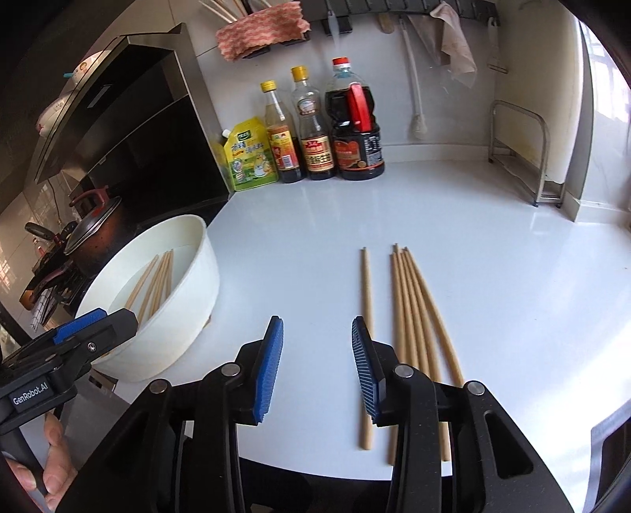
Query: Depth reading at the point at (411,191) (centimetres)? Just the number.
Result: 40.2
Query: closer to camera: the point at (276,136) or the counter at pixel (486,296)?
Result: counter at pixel (486,296)
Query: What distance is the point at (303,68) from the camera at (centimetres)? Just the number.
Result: 35.6
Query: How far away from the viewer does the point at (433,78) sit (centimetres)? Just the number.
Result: 35.9
